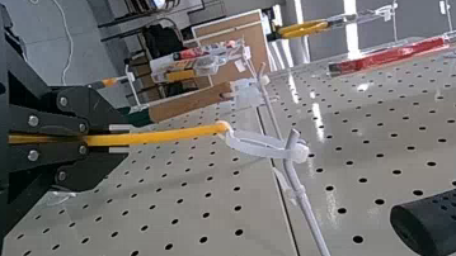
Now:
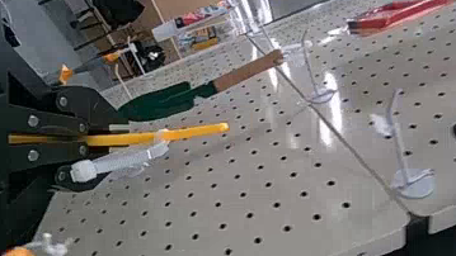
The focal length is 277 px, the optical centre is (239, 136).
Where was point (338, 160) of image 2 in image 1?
[266, 231]
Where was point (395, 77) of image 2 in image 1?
[380, 136]
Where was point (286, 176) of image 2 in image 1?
[195, 240]
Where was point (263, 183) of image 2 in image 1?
[166, 243]
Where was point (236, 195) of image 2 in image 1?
[128, 253]
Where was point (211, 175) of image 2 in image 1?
[121, 220]
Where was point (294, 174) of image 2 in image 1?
[204, 239]
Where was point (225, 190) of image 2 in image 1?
[121, 243]
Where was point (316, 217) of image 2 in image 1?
out of view
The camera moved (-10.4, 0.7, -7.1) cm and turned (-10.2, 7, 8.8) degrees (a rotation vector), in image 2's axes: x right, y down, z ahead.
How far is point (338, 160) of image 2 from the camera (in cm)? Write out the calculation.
Same point in image 1: (266, 231)
Lens distortion: small
Without the rotation = (266, 231) rotated by (10.2, -7, -8.8) degrees = (242, 176)
Shift in x = 242 − 338 = -96 px
Pixels from centre = 242 − 239 = 3 px
Depth = (focal length × move right − pixels from centre × move ahead) ÷ shift = (277 × (-10.4) − 3 × (-7.1)) ÷ (-96) = (-2880.8 − (-21.3)) ÷ (-96) = -2859.5 ÷ (-96) = 29.8 cm
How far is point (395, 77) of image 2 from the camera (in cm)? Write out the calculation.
Same point in image 1: (380, 136)
Lens distortion: small
Without the rotation = (380, 136) rotated by (10.2, -7, -8.8) degrees = (337, 69)
Shift in x = 337 − 395 = -58 px
Pixels from centre = 337 − 239 = 98 px
Depth = (focal length × move right − pixels from centre × move ahead) ÷ shift = (277 × (-10.4) − 98 × (-7.1)) ÷ (-58) = (-2880.8 − (-695.8)) ÷ (-58) = -2185 ÷ (-58) = 37.7 cm
